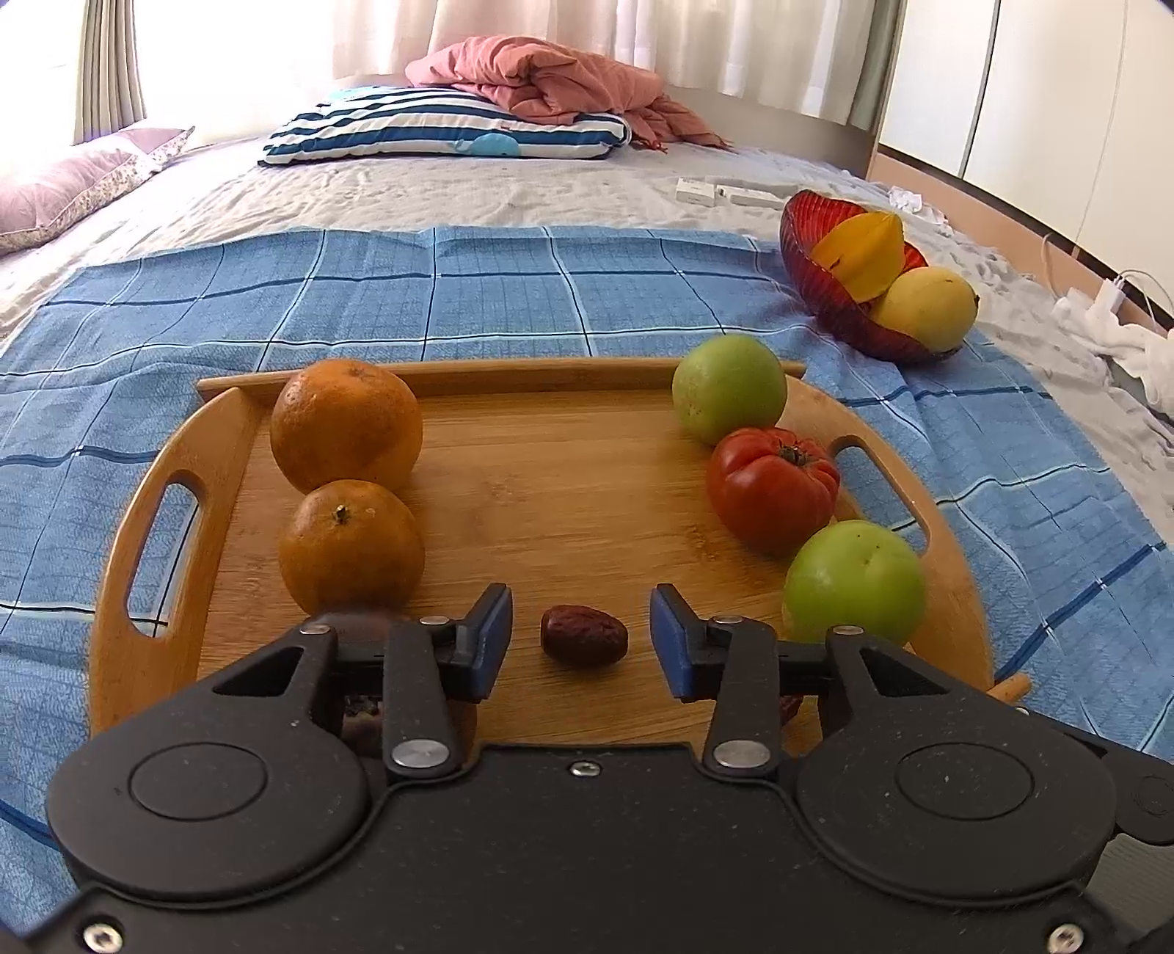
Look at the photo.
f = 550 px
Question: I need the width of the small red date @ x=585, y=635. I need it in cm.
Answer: around 3.1 centimeters

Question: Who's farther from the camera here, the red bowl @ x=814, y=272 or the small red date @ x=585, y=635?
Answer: the red bowl

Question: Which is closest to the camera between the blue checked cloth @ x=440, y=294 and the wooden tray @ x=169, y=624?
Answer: the wooden tray

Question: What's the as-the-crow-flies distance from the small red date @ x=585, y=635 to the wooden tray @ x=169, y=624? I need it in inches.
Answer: around 6.3 inches

